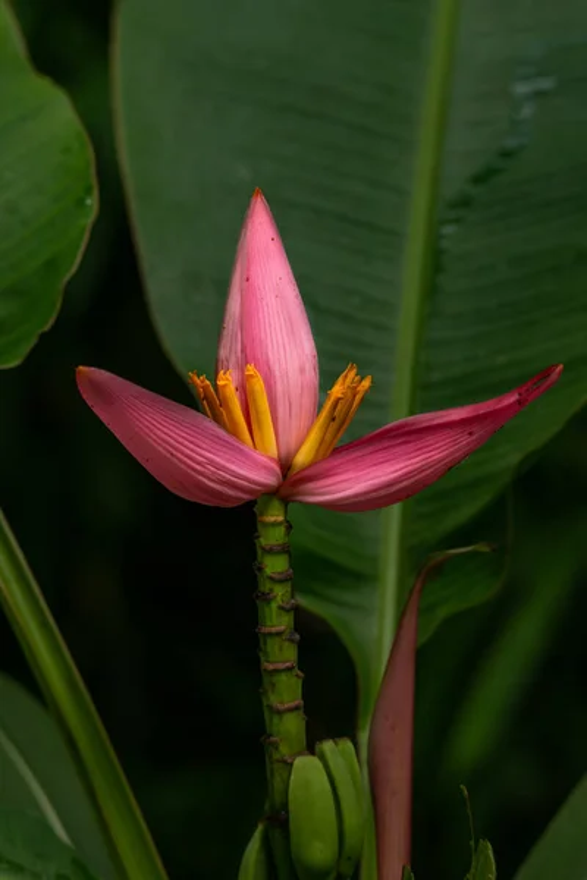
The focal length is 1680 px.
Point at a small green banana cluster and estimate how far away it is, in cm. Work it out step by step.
Position in the image: (317, 817)
Opposite edges: (272, 879), (354, 747)
Size in the image = sqrt((354 - 272)**2 + (879 - 747)**2) = 155 px
Actual size ~ 6.2 cm
Distance = focal length * actual size / size in the image = 1680 * 6.2 / 155 = 67.2 cm
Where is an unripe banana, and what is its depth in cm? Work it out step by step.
Position in the image: (344, 805)
Opposite edges: (332, 739), (351, 876)
Size in the image = sqrt((351 - 332)**2 + (876 - 739)**2) = 138 px
Actual size ~ 5.5 cm
Distance = focal length * actual size / size in the image = 1680 * 5.5 / 138 = 67.0 cm
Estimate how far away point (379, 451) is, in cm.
65.7
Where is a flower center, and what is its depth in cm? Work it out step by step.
Position in the image: (263, 420)
Opposite edges: (201, 405), (351, 418)
Size in the image = sqrt((351 - 201)**2 + (418 - 405)**2) = 151 px
Actual size ~ 6.0 cm
Distance = focal length * actual size / size in the image = 1680 * 6.0 / 151 = 66.8 cm
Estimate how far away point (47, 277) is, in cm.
86.4
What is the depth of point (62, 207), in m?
0.870
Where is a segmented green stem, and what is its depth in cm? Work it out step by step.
Position in the image: (279, 669)
Opposite edges: (273, 496), (285, 877)
Size in the image = sqrt((285 - 273)**2 + (877 - 496)**2) = 381 px
Actual size ~ 15.2 cm
Distance = focal length * actual size / size in the image = 1680 * 15.2 / 381 = 67.0 cm
